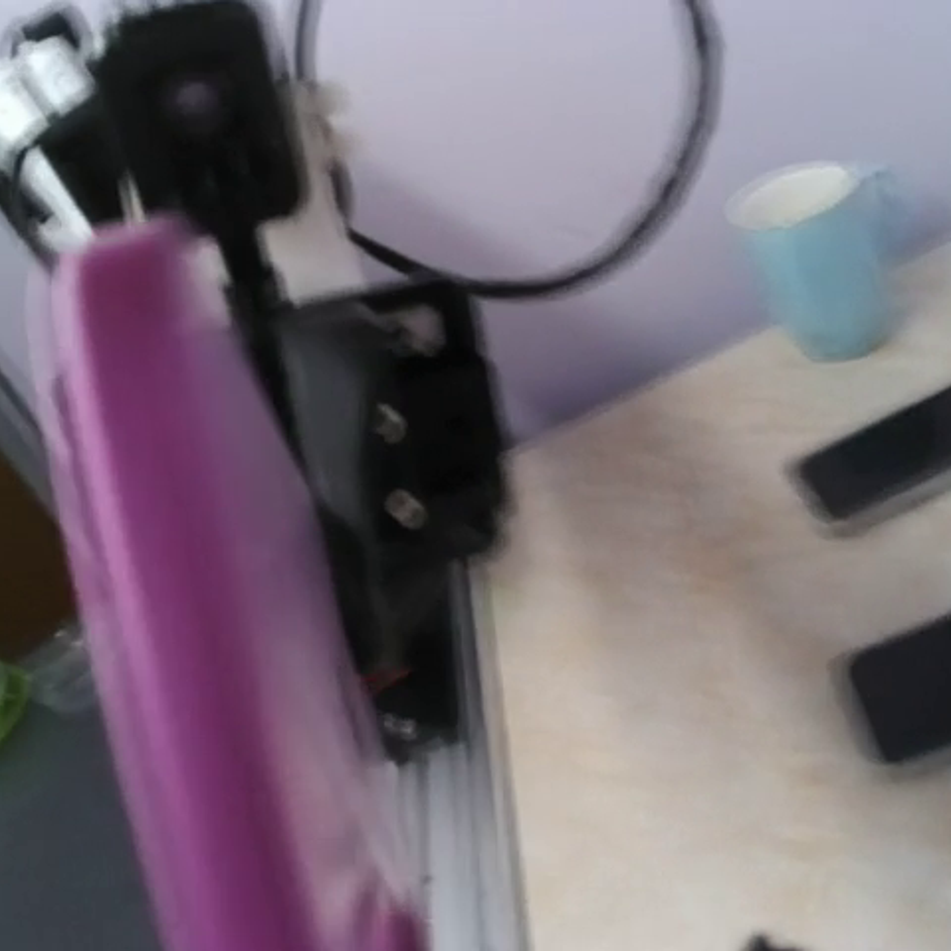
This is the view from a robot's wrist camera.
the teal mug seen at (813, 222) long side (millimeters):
128
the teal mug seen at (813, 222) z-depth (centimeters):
57.9
